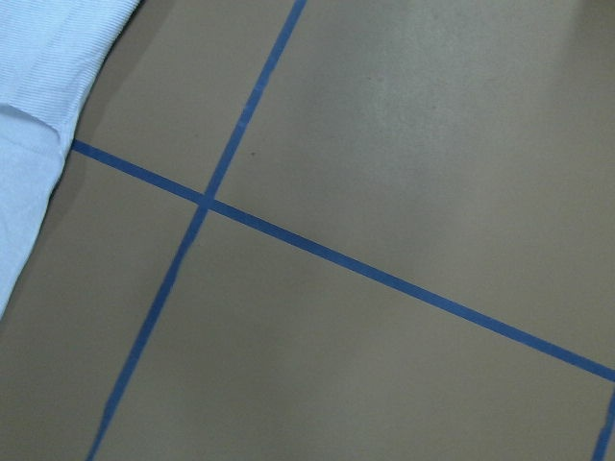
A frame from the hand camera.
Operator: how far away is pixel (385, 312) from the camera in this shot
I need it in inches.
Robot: 15.4 inches.
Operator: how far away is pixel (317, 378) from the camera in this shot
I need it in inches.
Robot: 15.1 inches.
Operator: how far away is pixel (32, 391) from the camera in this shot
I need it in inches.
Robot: 14.8 inches.
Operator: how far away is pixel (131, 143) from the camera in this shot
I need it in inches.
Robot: 15.8 inches.
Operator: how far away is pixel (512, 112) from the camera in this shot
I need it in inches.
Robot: 16.3 inches.
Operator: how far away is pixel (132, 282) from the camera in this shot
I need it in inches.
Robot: 15.3 inches.
